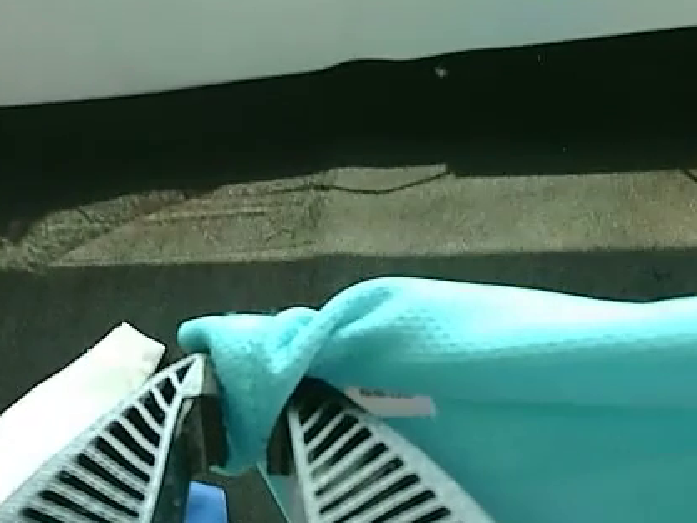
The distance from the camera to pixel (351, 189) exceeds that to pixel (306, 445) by 17.5 inches.
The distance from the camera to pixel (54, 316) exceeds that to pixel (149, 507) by 17.0 inches.
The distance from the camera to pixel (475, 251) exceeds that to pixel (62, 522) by 16.1 inches.
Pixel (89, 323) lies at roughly 20.3 inches from the camera.
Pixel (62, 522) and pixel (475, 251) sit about 16.8 inches from each other.
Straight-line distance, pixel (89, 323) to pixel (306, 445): 17.5 inches.
